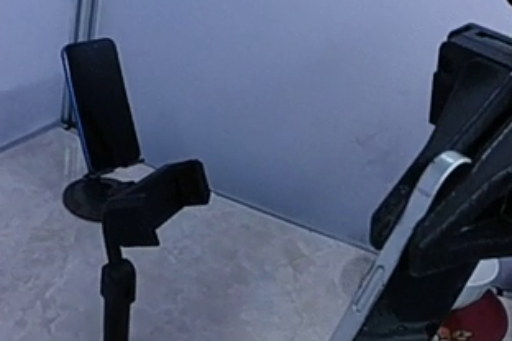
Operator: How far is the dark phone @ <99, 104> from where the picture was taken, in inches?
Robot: Roughly 24.3 inches from the viewpoint.
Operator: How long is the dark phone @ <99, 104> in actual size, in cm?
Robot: Probably 14.4 centimetres.
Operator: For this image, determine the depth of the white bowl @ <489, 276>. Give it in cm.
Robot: Looks like 55.7 centimetres.
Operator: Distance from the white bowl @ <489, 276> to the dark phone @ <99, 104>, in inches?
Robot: I get 18.0 inches.
